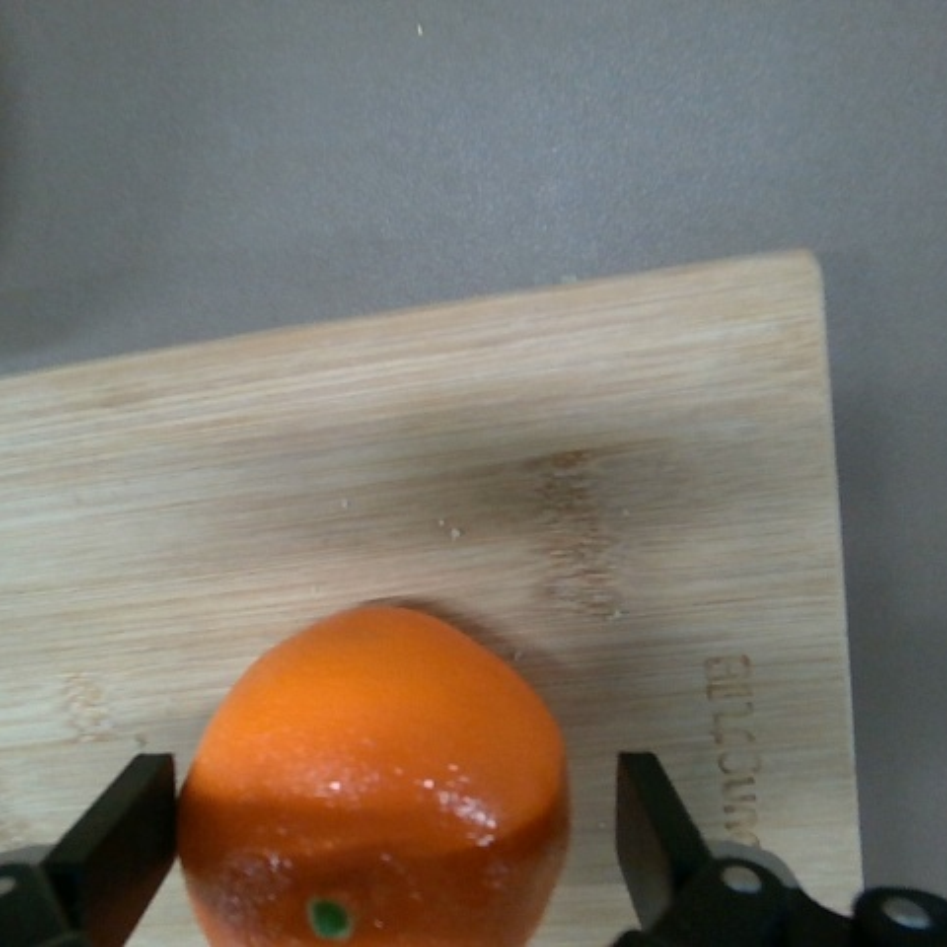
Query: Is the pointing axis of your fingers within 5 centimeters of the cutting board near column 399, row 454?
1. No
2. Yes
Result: 1
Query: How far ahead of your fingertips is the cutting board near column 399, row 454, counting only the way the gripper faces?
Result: 1.0 centimeters
